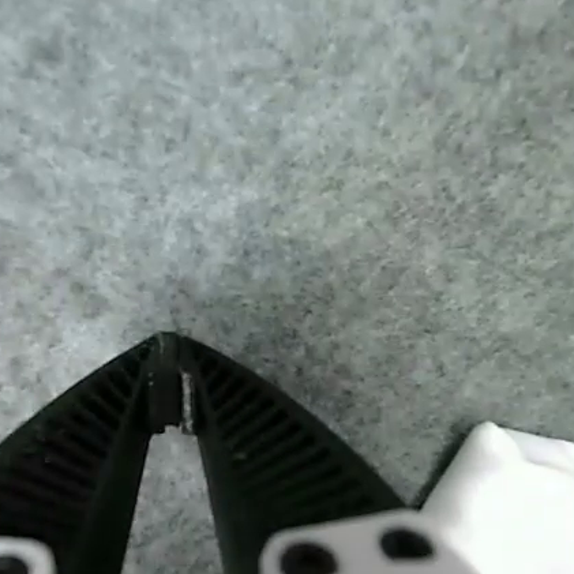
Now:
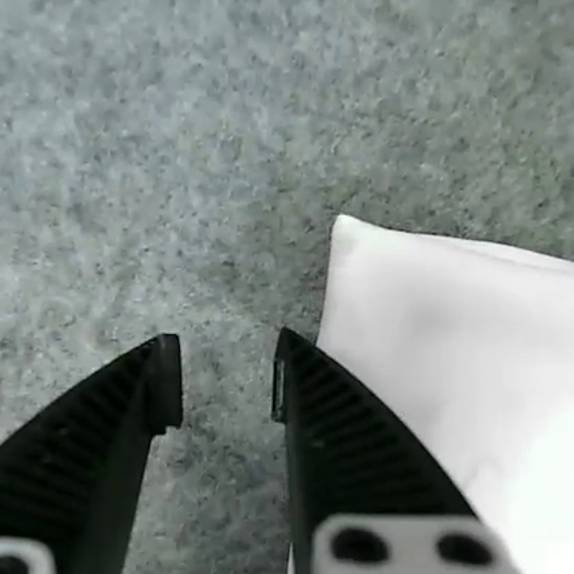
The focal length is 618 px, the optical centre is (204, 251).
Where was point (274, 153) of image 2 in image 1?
[431, 290]
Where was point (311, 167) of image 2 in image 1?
[464, 312]
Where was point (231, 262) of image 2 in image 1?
[349, 390]
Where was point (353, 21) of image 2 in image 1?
[555, 176]
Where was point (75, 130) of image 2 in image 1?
[232, 218]
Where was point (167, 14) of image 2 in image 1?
[370, 122]
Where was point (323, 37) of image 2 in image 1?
[520, 185]
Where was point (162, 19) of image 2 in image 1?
[363, 126]
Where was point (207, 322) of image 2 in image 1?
hidden
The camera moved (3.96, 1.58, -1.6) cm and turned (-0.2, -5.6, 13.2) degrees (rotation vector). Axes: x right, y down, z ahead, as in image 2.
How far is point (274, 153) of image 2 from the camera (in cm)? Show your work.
Same point in image 1: (431, 290)
Lens distortion: small
Corrected for the turn = (431, 290) rotated by (0.2, 5.6, -13.2) degrees = (505, 227)
Disparity in x = 505 - 274 = 231 px
Pixels from centre = 505 - 204 = 301 px
Depth = (focal length * move right - pixels from centre * move ahead) / disparity = (618 * 3.96 - 301 * (-1.6)) / 231 = (2447.28 - (-481.6)) / 231 = 2928.88 / 231 = 12.7 cm
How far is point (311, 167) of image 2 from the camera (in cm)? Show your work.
Same point in image 1: (464, 312)
Lens distortion: small
Corrected for the turn = (464, 312) rotated by (0.2, 5.6, -13.2) degrees = (545, 242)
Disparity in x = 545 - 311 = 234 px
Pixels from centre = 545 - 204 = 341 px
Depth = (focal length * move right - pixels from centre * move ahead) / disparity = (618 * 3.96 - 341 * (-1.6)) / 234 = (2447.28 - (-545.6)) / 234 = 2992.88 / 234 = 12.8 cm
